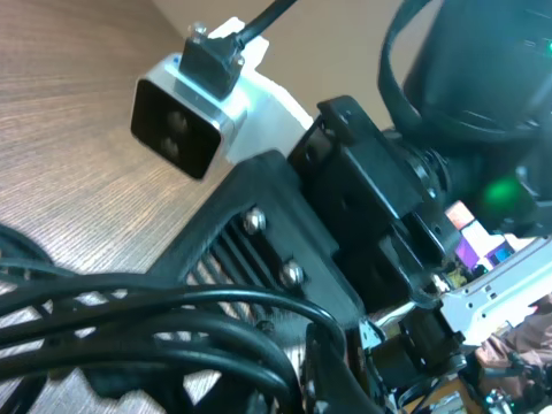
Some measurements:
[request] Is point 223,323 nearer the camera than point 283,212 is? (yes/no)
[reply] Yes
[request] whats closer to the camera point 334,69 or point 338,246
[reply] Point 338,246
[request] Next: depth of point 461,129 minus depth of point 330,160. (in cm)
[reply] Approx. 2.7 centimeters
[request] How far is point 86,69 away from point 461,129? (in cm)
[reply] Approx. 44.8 centimeters
